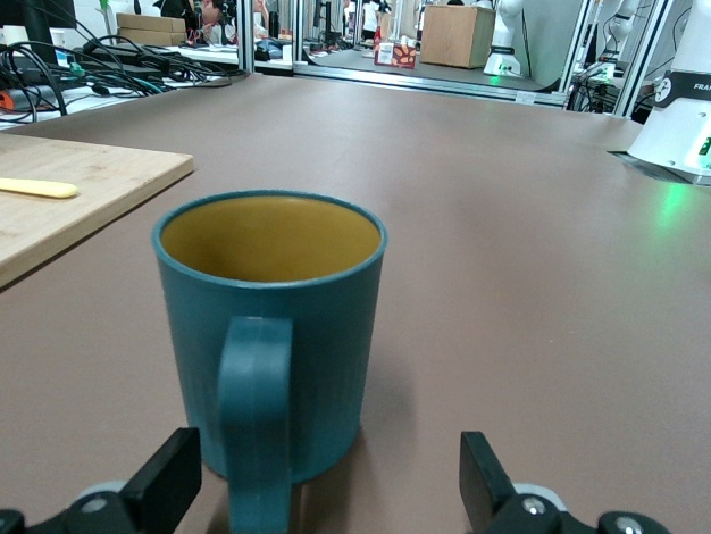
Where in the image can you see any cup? column 273, row 325
